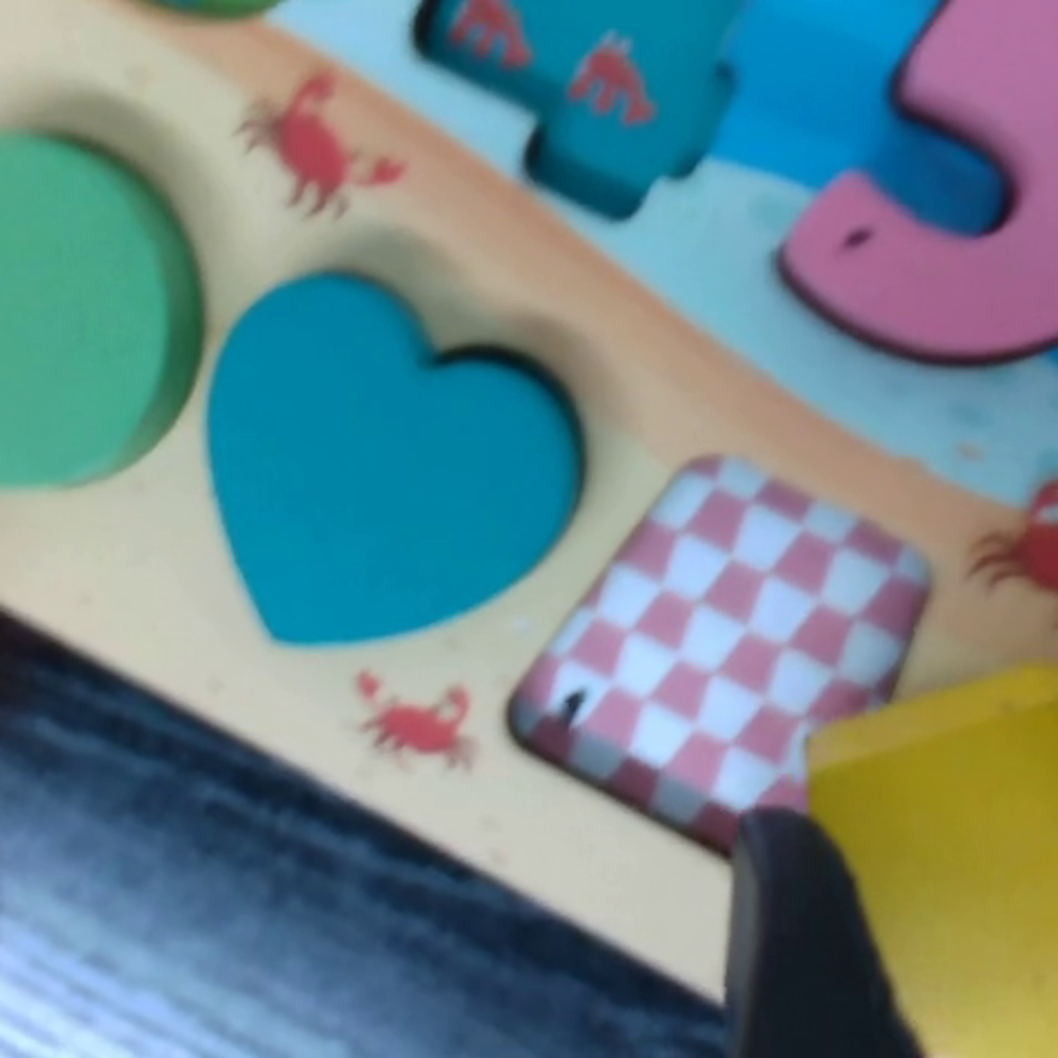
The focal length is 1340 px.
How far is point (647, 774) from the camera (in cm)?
9.7
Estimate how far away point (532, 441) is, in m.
0.088
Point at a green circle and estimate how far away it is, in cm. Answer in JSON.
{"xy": [23, 303], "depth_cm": 9.0}
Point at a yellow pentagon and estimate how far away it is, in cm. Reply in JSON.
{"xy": [1001, 870], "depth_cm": 8.5}
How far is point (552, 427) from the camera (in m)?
0.088
